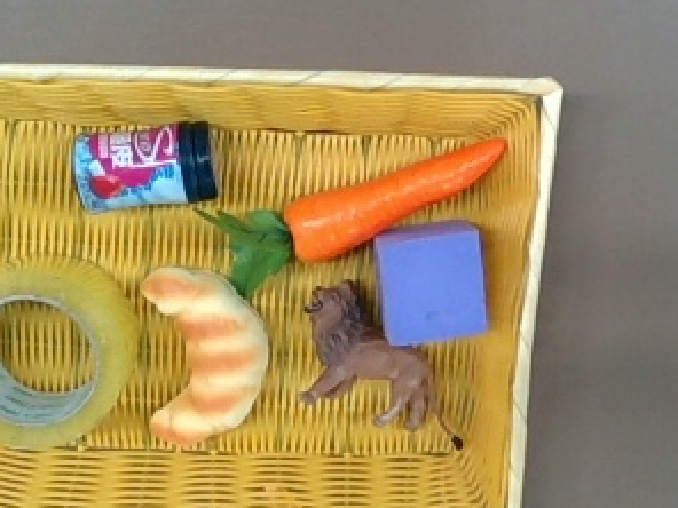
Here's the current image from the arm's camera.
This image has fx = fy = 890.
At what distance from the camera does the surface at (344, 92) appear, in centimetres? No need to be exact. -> 48 cm.
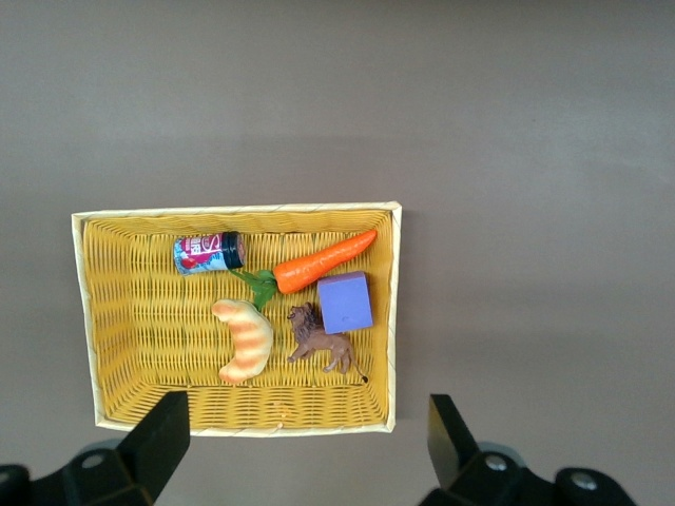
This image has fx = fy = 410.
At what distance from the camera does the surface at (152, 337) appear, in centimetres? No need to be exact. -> 55 cm.
